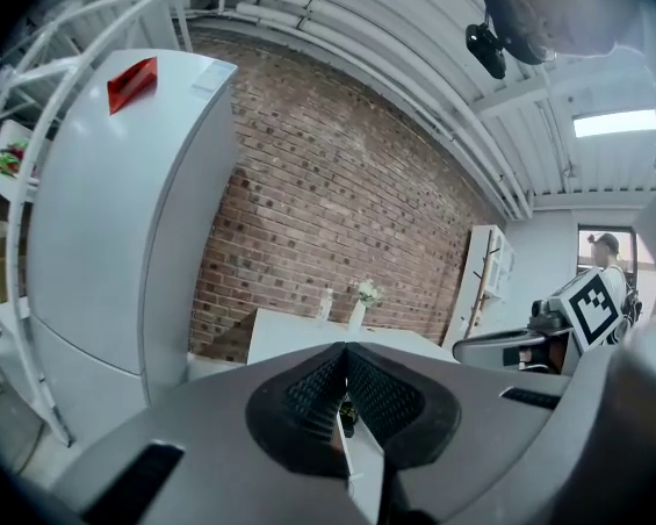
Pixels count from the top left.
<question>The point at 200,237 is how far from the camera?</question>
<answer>66.8 centimetres</answer>
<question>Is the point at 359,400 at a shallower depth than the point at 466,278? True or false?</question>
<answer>True</answer>
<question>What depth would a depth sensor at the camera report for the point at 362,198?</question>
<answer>109.9 centimetres</answer>
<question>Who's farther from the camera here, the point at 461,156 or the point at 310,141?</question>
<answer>The point at 461,156</answer>
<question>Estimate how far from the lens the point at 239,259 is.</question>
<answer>89.5 centimetres</answer>
